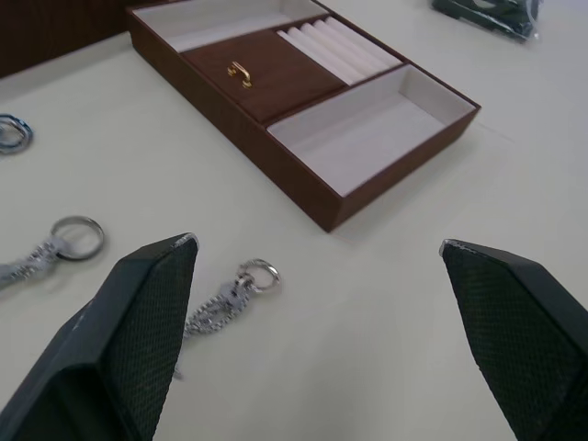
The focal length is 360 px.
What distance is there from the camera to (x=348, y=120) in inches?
10.17

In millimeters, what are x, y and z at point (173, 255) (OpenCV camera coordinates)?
(-28, 9, 84)

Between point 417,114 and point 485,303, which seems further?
point 417,114

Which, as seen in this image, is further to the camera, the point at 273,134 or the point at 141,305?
the point at 273,134

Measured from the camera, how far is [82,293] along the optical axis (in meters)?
0.15

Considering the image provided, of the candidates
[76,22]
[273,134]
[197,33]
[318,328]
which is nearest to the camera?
[318,328]

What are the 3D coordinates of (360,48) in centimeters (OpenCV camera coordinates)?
(5.3, -13.4, 27.9)

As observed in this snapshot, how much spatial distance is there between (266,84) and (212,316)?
5.53 inches

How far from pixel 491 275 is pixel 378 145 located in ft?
0.59

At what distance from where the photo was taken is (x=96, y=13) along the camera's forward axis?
0.822ft

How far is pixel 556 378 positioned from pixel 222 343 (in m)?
0.12

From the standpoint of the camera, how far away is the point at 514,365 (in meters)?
0.07

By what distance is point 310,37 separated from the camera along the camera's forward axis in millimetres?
277

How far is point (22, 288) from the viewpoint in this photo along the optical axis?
0.490 ft

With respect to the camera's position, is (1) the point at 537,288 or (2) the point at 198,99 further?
(2) the point at 198,99

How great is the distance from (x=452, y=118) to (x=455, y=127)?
33 millimetres

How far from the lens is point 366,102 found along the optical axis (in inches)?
10.26

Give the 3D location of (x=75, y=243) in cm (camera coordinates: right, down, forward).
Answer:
(-10.0, 1.1, 16.4)

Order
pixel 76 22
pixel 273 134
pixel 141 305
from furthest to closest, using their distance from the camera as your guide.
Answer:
pixel 76 22, pixel 273 134, pixel 141 305

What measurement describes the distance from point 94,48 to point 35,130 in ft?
0.30

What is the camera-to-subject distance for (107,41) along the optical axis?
26.6cm

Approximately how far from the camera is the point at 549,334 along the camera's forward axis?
6.2 centimetres
